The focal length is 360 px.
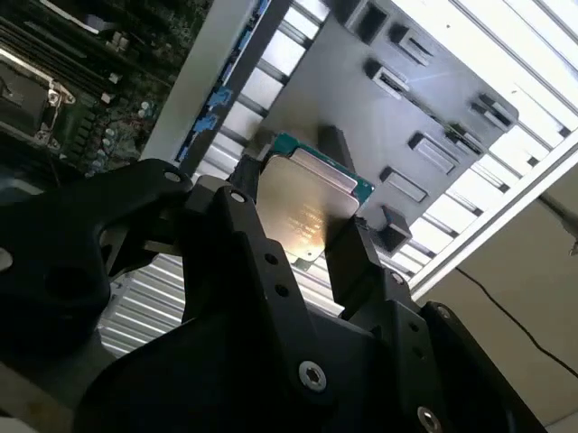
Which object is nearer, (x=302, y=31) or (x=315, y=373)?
(x=315, y=373)

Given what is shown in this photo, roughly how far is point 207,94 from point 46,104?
0.247 meters

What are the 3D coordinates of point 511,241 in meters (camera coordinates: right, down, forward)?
(0.899, 0.103, 1.427)

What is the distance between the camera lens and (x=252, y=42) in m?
0.322

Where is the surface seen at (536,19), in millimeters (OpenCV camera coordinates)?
(229, -182, 327)

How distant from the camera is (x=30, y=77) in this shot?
1.090 feet

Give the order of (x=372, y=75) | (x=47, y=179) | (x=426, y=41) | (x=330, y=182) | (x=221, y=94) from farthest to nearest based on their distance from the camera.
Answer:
(x=47, y=179)
(x=372, y=75)
(x=426, y=41)
(x=221, y=94)
(x=330, y=182)

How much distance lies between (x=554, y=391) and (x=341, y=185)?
8.659 ft

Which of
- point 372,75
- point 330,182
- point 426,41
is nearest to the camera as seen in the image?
point 330,182

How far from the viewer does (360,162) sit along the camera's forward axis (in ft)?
1.293

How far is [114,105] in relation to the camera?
34.5 centimetres

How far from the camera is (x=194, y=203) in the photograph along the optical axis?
104mm

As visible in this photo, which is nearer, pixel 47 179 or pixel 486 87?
pixel 486 87

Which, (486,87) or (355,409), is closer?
(355,409)

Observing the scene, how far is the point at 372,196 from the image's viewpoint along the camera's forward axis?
41.6 centimetres

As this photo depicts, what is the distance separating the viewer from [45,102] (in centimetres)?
34.4

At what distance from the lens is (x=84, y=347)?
0.205 ft

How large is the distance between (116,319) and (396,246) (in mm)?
424

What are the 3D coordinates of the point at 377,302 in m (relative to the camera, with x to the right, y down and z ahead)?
(0.027, 0.027, 0.109)

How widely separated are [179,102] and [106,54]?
0.184 metres

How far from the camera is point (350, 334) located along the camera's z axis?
87mm

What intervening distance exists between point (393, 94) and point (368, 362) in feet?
0.987

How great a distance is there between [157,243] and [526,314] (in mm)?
1983
